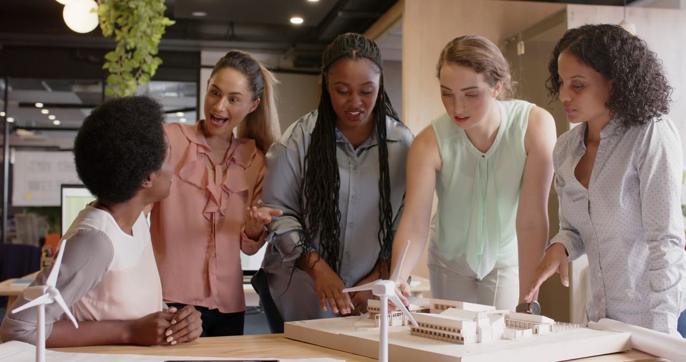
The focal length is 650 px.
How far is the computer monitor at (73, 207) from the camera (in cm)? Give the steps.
Edge pixels: (63, 185), (63, 235)
True size ≈ 31.6 cm
Size in pixels = 235 − 185 = 50 px
Distance = focal length × true size / size in pixels = 650 × 31.6 / 50 = 410.8 cm
